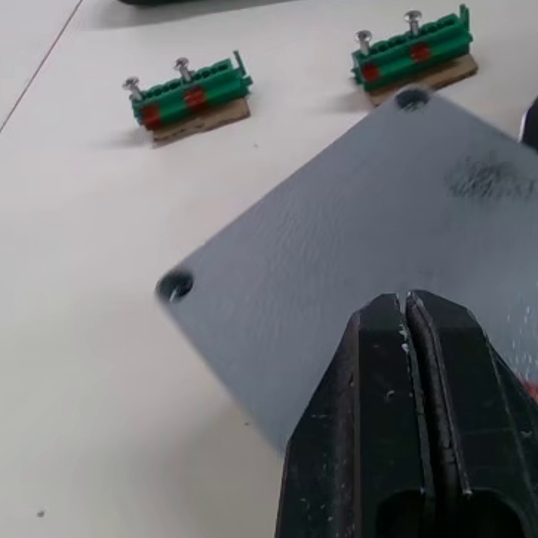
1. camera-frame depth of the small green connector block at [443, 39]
It's 223 mm away.
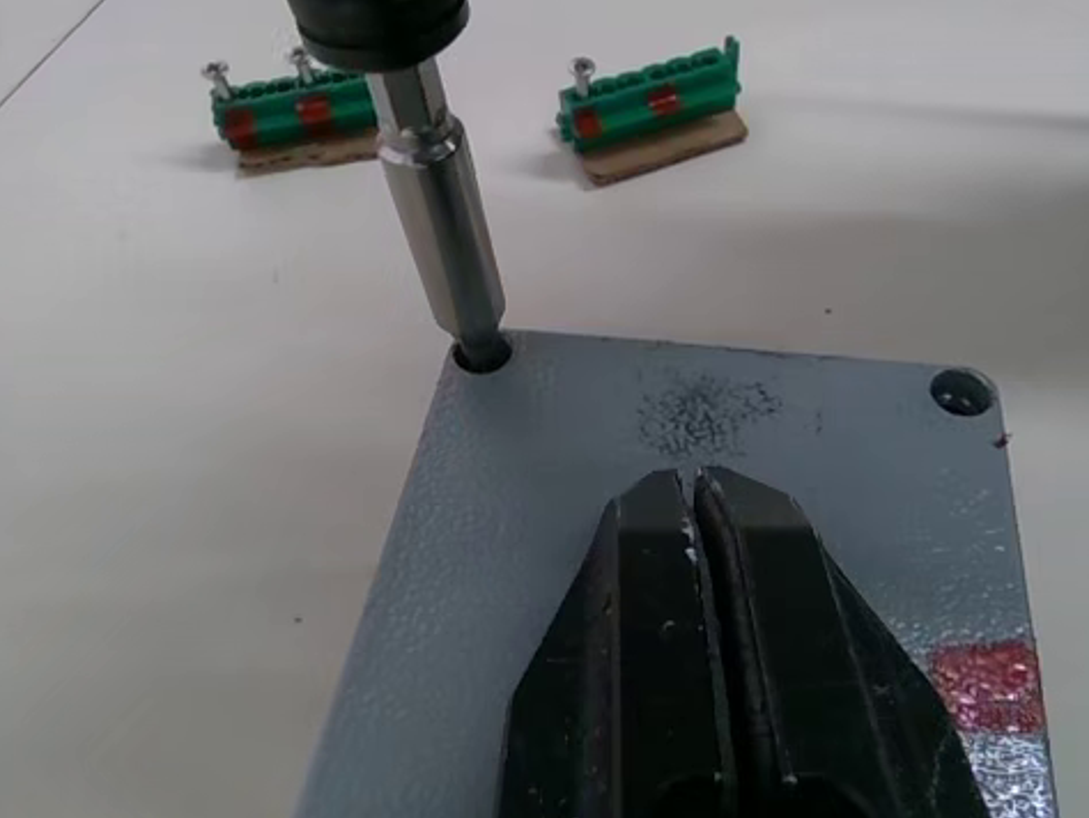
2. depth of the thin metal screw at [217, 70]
It's 232 mm away.
